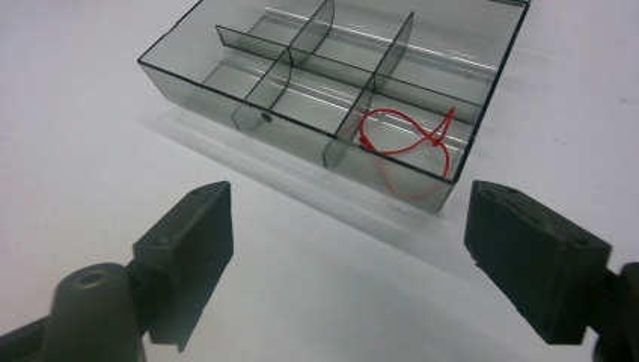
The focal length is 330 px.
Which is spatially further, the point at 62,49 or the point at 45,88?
the point at 62,49

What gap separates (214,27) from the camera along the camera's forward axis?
0.730ft

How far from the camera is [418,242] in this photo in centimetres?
16.2

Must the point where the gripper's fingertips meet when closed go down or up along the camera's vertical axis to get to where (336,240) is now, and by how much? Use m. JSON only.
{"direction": "down", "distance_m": 0.024}

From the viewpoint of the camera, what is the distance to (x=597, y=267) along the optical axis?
0.203 feet

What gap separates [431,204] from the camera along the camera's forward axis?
155 mm

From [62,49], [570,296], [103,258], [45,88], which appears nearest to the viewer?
[570,296]

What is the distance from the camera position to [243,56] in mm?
237

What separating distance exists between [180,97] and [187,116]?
0.019 meters

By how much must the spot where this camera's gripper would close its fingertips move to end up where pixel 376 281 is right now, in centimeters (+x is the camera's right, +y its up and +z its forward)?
(1.8, -4.1, 4.3)

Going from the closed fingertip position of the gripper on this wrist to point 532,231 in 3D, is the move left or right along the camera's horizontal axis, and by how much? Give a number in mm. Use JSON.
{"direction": "right", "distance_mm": 37}

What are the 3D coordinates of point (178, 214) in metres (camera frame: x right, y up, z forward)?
(-0.032, -0.008, 0.075)

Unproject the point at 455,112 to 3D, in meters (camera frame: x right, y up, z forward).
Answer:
(0.080, 0.040, 0.191)

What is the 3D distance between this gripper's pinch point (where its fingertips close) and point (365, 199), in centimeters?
6.6

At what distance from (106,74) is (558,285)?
300 mm

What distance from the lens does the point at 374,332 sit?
0.145 m

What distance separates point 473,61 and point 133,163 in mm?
229

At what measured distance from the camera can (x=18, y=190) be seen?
20.5cm

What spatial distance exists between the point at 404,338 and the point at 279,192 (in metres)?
0.096

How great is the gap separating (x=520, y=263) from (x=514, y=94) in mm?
161

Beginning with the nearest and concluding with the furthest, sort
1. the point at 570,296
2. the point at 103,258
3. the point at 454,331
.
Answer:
the point at 570,296 → the point at 454,331 → the point at 103,258

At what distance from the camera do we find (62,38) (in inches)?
11.06

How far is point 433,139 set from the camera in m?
0.188

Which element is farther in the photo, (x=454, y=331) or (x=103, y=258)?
(x=103, y=258)

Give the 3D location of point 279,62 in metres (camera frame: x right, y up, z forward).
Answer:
(-0.024, 0.073, 0.202)

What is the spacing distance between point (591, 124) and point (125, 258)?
0.267m

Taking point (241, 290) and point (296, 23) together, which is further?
point (296, 23)
